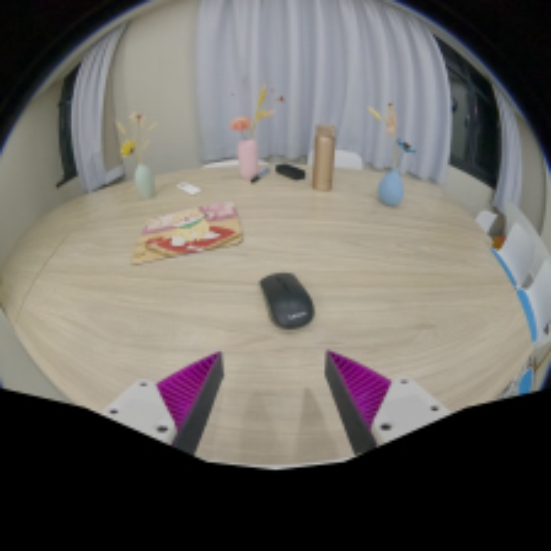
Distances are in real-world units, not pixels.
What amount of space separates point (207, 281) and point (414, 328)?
1.155ft

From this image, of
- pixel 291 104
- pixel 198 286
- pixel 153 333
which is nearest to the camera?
pixel 153 333

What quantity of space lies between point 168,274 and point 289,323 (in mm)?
244

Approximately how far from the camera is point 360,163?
1.144m

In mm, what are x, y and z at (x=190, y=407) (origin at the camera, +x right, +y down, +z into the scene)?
(-41, 64, 84)

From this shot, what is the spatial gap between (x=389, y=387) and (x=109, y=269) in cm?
52.7

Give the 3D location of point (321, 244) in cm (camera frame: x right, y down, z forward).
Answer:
(9.2, -6.1, 43.1)

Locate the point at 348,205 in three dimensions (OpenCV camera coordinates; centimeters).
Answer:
(20.6, -19.8, 56.9)

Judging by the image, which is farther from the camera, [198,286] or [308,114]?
[308,114]

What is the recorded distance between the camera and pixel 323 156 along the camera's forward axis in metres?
0.556

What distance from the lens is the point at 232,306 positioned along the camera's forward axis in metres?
0.320

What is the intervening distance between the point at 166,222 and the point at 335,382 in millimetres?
543

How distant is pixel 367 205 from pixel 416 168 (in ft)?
3.432

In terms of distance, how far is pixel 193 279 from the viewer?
360 mm

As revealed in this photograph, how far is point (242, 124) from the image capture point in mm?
538

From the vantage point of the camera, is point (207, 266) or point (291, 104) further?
point (291, 104)

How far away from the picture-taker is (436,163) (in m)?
1.058

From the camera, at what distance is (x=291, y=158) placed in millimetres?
1117

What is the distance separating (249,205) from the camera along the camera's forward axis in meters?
0.556

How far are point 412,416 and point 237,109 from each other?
1385 millimetres

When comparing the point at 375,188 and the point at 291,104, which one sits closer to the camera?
the point at 375,188

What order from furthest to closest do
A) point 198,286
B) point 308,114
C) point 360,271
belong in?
point 308,114 > point 360,271 > point 198,286

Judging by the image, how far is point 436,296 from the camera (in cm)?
32.8
